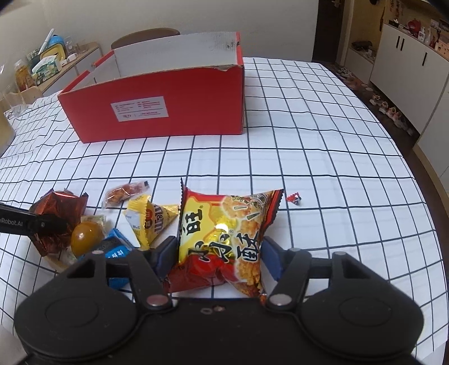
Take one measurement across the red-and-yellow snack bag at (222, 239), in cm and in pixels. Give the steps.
Physical size ≈ 5.3 cm
Opposite edges: (179, 232), (260, 246)
Size in the image = sqrt((260 - 179)^2 + (246 - 232)^2) = 82 px
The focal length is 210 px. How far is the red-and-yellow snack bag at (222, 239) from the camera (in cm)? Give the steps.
Distance = focal length * physical size / size in the image = 210 * 5.3 / 82 = 13.6 cm
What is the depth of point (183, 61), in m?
0.375
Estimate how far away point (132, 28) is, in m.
0.825
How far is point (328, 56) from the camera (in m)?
2.216
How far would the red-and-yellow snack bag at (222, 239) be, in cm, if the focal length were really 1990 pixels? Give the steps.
Distance = focal length * physical size / size in the image = 1990 * 5.3 / 82 = 128.6 cm
